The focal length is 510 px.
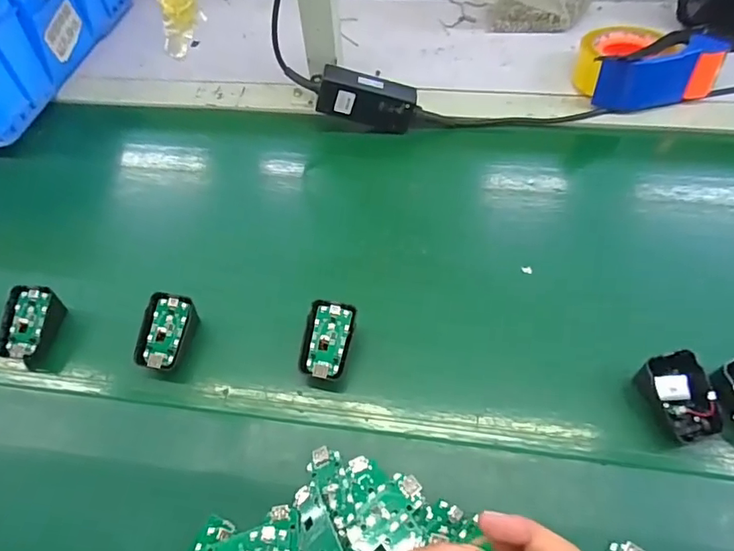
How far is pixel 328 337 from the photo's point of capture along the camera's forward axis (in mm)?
458

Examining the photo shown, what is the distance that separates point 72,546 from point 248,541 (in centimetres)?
15.3

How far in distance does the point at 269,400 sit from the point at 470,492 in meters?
0.186

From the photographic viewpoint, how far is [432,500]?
0.397 meters

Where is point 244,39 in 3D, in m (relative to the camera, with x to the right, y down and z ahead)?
(-0.185, -0.356, 0.761)

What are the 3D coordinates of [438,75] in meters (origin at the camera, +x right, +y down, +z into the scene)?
(0.096, -0.272, 0.694)

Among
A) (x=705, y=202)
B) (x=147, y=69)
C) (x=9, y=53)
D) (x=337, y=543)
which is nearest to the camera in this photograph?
(x=337, y=543)

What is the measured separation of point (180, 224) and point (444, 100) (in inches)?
14.05

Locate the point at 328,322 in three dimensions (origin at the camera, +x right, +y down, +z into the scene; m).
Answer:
(-0.035, 0.042, 0.462)

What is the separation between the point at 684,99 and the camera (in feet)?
2.073

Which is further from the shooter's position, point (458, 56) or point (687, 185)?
point (458, 56)

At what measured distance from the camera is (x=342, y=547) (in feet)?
1.199

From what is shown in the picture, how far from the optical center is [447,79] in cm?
69.1

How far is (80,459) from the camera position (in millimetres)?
432

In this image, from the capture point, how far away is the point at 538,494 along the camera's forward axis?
0.397 m

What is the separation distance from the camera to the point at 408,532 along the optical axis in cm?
37.8

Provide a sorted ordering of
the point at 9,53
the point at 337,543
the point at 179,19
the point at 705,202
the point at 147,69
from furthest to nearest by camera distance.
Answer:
the point at 147,69 → the point at 9,53 → the point at 705,202 → the point at 337,543 → the point at 179,19

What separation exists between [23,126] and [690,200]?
0.823 m

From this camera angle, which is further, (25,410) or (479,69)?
(479,69)

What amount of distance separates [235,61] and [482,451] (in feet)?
2.023

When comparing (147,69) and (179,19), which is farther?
(147,69)

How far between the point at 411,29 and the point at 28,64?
52.8 cm

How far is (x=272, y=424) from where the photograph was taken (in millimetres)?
441
